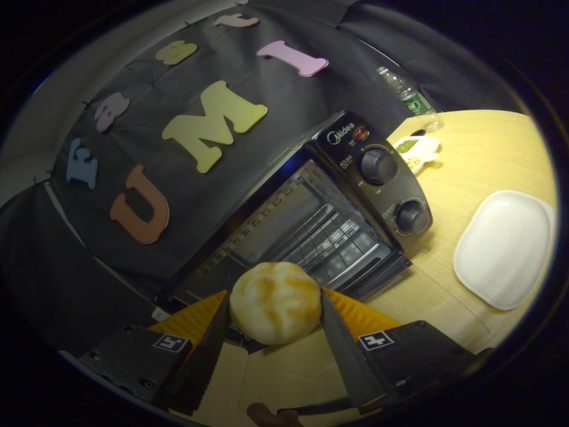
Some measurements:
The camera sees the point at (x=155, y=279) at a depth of 68.2 centimeters.
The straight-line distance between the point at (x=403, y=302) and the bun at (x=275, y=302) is 15.8 centimeters.
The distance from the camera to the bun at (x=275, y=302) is 11.4 centimeters.
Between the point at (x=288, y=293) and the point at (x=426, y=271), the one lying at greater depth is the point at (x=426, y=271).
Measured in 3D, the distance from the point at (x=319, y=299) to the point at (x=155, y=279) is 87.4 centimeters.
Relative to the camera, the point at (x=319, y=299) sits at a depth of 12.6 centimeters.
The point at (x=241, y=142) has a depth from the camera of 61.1 centimeters.
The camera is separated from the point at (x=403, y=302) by 16.2 centimeters.
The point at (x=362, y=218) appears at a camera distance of 19.2 centimeters.
